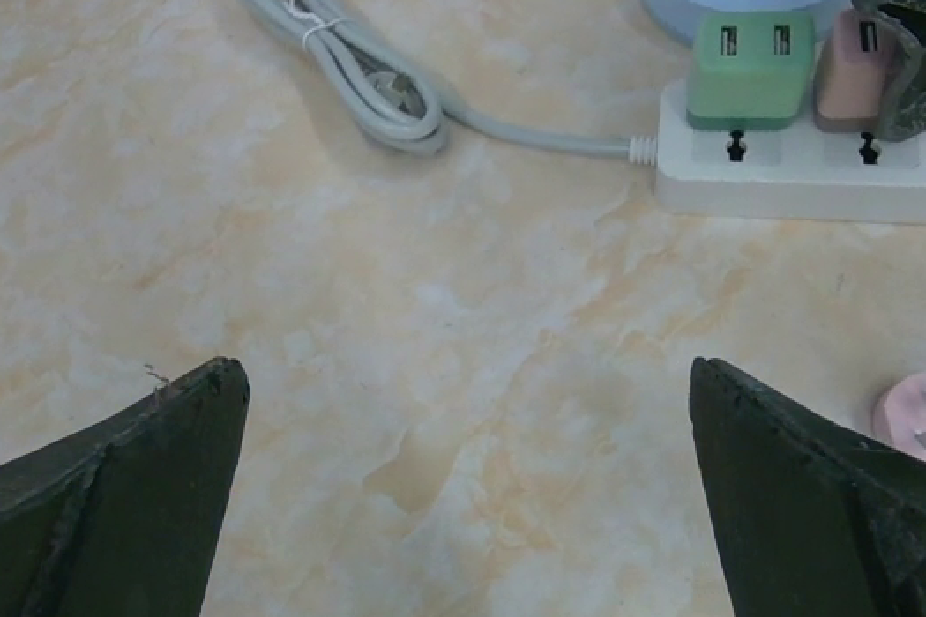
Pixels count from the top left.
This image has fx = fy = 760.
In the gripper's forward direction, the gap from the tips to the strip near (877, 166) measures 13.8 centimetres.
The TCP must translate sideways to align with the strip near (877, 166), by 15.7 centimetres right.
